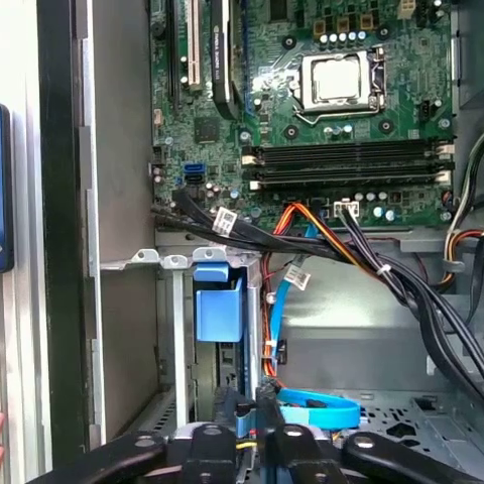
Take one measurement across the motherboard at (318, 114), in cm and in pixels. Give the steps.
Real span ≈ 24.4 cm
Edges: (152, 114), (453, 114)
Span in the image = 453 − 152 = 301 px
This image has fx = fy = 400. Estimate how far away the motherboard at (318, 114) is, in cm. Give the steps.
Depth = focal length × real span ÷ span in the image = 400 × 24.4 ÷ 301 = 32.4 cm
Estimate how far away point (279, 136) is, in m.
0.33
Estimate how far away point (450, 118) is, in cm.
30.9
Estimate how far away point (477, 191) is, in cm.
31.3
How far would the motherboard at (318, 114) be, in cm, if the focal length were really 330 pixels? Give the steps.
Depth = focal length × real span ÷ span in the image = 330 × 24.4 ÷ 301 = 26.8 cm
